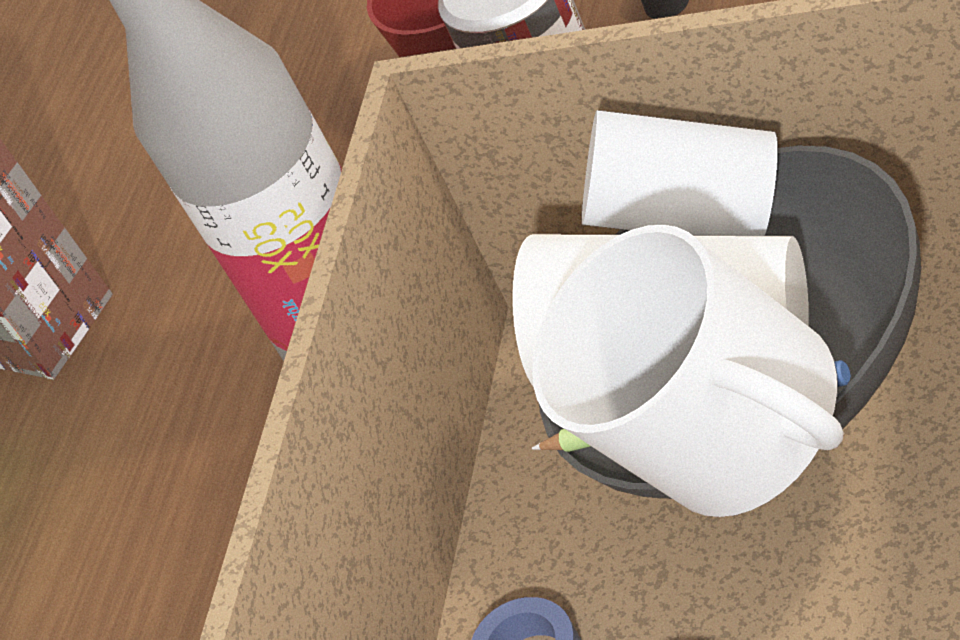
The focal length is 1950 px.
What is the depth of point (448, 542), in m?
0.912
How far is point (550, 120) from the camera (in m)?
0.903
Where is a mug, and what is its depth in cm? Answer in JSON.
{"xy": [714, 393], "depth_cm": 68.5}
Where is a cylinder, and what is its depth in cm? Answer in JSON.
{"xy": [679, 176], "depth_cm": 82.1}
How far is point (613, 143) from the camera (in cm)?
82.3
